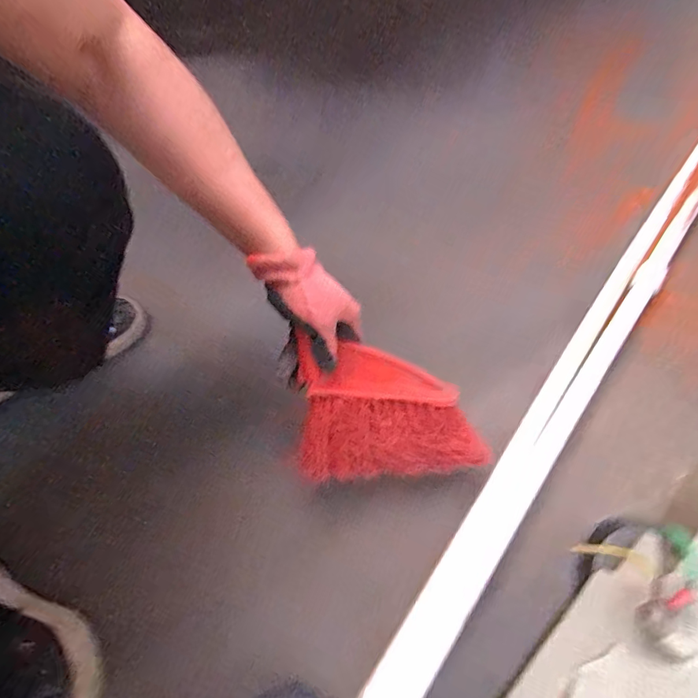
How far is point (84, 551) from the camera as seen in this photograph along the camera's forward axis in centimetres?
51.0

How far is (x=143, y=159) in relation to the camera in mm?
353

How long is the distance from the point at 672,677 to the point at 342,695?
0.28 metres

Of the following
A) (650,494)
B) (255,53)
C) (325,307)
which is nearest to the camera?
(325,307)

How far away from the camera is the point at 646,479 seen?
528 millimetres

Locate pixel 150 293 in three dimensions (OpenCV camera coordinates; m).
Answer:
(-0.281, -0.079, 0.585)

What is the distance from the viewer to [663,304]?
0.59 meters

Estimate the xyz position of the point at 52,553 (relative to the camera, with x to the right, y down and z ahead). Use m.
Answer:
(-0.358, 0.247, 0.499)

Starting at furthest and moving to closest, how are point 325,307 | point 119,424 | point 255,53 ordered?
point 255,53
point 119,424
point 325,307

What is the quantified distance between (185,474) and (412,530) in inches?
12.70

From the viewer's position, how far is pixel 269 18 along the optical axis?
3.009 ft

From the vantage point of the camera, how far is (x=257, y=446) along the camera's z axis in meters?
0.58

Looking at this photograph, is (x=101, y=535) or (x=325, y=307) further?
(x=101, y=535)

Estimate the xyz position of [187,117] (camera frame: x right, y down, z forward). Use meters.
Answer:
(-0.131, -0.188, 0.335)

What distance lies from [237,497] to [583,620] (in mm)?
420

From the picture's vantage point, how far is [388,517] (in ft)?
1.65

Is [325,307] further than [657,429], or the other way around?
[657,429]

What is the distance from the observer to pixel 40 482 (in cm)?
53.3

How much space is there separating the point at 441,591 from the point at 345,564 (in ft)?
0.37

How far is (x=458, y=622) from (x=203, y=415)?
0.42 m

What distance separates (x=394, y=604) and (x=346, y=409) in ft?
0.74

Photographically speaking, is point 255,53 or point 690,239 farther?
point 255,53

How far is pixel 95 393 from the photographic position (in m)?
0.59
